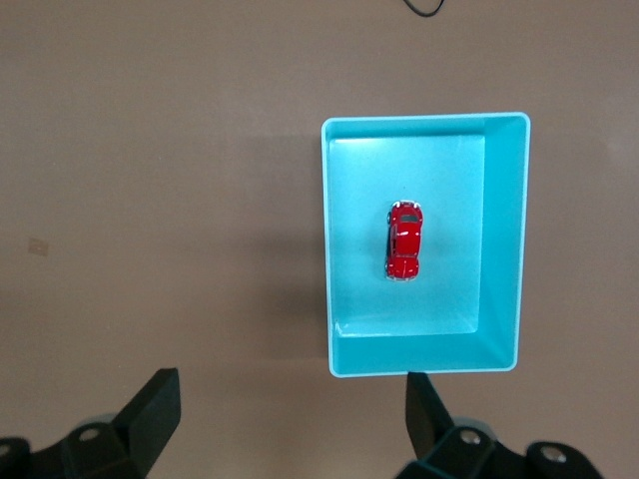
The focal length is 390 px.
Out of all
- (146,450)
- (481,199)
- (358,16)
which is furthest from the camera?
(481,199)

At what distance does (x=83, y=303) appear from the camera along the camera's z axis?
1.889ft

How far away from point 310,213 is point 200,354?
0.902 ft

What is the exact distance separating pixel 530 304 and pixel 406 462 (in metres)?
0.32

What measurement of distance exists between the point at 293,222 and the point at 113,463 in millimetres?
473

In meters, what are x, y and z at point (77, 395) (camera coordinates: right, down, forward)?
(-0.383, 0.242, 0.599)

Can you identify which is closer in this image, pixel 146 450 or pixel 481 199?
pixel 146 450

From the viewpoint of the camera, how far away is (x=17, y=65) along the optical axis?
523mm

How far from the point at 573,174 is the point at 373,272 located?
1.041 ft

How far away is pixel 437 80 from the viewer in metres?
0.53

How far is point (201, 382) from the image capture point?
59.6cm

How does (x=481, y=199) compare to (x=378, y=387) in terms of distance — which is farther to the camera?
(x=378, y=387)

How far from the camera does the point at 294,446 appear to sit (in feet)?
2.01

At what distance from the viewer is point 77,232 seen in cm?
55.9

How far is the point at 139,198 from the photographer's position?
551 mm

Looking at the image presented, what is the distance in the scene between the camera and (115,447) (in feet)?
0.34

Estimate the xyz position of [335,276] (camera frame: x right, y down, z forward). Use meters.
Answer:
(0.021, 0.053, 0.568)
